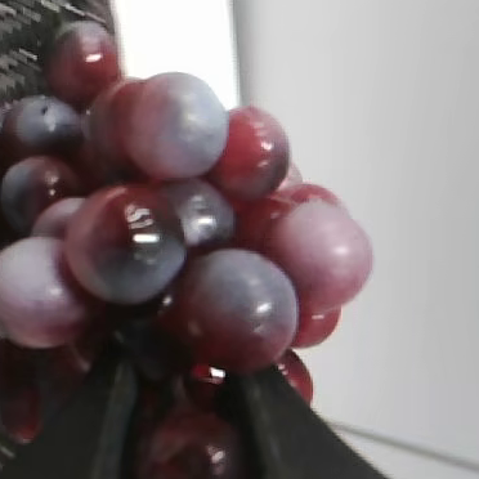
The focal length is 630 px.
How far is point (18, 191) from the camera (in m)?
0.13
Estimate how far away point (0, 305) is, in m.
0.10
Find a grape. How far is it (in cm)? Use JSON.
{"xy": [178, 125], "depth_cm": 10.6}
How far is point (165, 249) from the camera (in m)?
0.10
